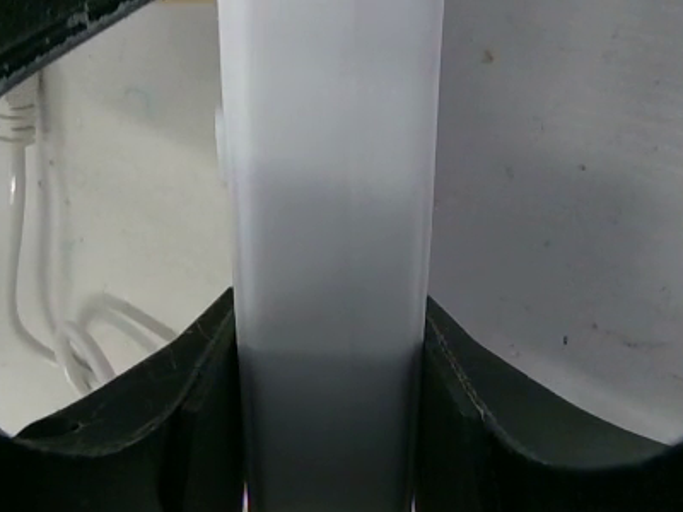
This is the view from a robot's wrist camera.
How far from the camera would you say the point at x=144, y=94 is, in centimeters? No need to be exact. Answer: 21 cm.
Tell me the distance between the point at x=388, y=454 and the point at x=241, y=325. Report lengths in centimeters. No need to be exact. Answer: 3 cm.
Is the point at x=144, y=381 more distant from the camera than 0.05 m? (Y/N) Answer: Y.
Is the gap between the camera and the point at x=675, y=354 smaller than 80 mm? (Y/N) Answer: N.
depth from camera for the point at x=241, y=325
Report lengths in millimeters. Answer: 106 mm.
